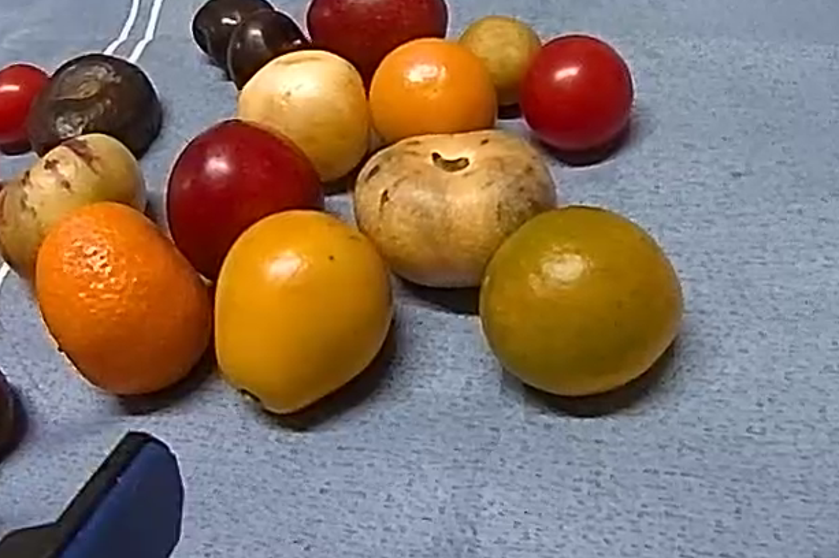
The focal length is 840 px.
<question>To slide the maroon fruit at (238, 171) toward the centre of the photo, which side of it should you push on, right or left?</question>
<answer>left</answer>
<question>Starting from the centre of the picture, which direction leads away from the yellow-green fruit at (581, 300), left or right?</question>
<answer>left</answer>
